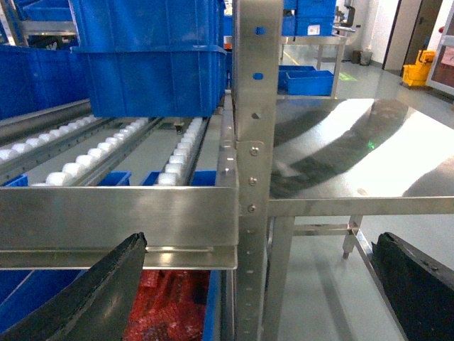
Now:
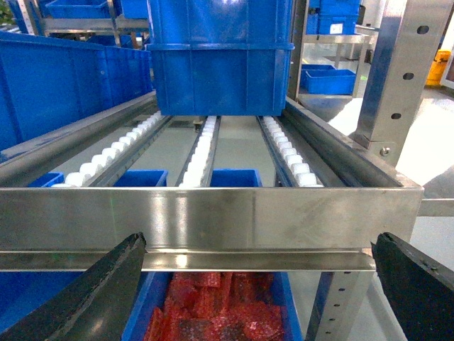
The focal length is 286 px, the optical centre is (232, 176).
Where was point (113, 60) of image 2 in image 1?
[48, 63]
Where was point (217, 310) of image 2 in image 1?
[148, 310]
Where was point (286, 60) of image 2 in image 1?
[212, 62]
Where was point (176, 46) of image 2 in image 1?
[101, 49]
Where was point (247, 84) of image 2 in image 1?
[174, 86]
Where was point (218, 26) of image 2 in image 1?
[141, 29]
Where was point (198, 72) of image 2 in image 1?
[125, 74]
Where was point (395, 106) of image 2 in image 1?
[252, 106]
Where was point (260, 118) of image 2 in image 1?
[191, 119]
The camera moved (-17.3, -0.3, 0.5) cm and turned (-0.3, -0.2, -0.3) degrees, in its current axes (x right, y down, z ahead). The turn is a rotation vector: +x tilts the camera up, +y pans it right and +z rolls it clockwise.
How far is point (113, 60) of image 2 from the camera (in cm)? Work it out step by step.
In image 1: (48, 63)
Lens distortion: small
With the camera's turn undone = (48, 63) rotated by (0.3, 0.2, 0.3) degrees = (50, 61)
Disparity in x = 50 − 113 = -63 px
Pixels from centre = 50 − 232 = -182 px
Depth = (focal length × move right − pixels from centre × move ahead) ÷ disparity = (286 × (-17.3) − (-182) × 0.5) ÷ (-63) = (-4947.8 − (-91)) ÷ (-63) = -4856.8 ÷ (-63) = 77.1 cm
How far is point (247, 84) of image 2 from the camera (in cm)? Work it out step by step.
In image 1: (174, 86)
Lens distortion: small
With the camera's turn undone = (174, 86) rotated by (0.3, 0.2, 0.3) degrees = (175, 84)
Disparity in x = 175 − 247 = -72 px
Pixels from centre = 175 − 232 = -57 px
Depth = (focal length × move right − pixels from centre × move ahead) ÷ disparity = (286 × (-17.3) − (-57) × 0.5) ÷ (-72) = (-4947.8 − (-28.5)) ÷ (-72) = -4919.3 ÷ (-72) = 68.3 cm
